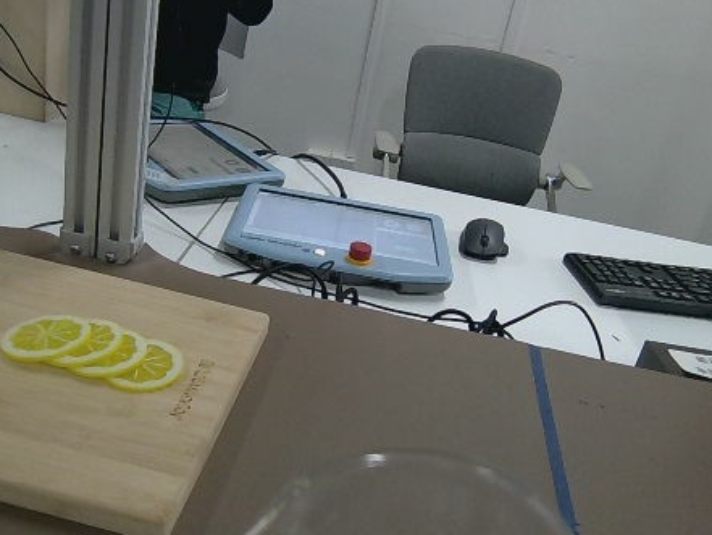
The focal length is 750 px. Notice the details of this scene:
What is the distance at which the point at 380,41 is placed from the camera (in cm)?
242.9

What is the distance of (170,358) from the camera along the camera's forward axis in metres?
0.52

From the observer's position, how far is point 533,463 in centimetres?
53.5

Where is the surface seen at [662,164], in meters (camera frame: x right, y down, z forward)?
(1.034, -0.349, 2.544)

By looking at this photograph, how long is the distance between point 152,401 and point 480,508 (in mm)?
221

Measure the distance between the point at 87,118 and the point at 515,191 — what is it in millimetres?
1681

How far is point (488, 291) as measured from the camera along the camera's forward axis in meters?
1.01

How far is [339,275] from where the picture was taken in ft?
3.01

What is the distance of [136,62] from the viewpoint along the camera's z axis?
582 mm

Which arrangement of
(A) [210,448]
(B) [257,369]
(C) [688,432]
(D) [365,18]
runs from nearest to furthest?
(A) [210,448] → (B) [257,369] → (C) [688,432] → (D) [365,18]

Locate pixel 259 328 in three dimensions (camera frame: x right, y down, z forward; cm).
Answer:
(-7.7, 4.9, 59.0)

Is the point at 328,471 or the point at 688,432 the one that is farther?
the point at 688,432

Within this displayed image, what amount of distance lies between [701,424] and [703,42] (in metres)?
2.10

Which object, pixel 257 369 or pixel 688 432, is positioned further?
pixel 688 432

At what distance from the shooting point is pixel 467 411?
1.880 ft

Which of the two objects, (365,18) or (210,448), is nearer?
(210,448)

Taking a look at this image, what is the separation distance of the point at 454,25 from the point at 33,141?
157.7cm

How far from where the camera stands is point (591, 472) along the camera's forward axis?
0.54 meters

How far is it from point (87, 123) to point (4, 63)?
76.9 cm

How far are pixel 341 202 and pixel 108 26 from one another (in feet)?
1.88

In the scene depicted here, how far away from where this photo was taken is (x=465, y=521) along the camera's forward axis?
1.517 ft

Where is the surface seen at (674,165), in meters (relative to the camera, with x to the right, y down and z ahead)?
(1.071, -0.343, 2.542)

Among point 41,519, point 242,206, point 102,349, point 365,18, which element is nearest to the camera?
point 41,519
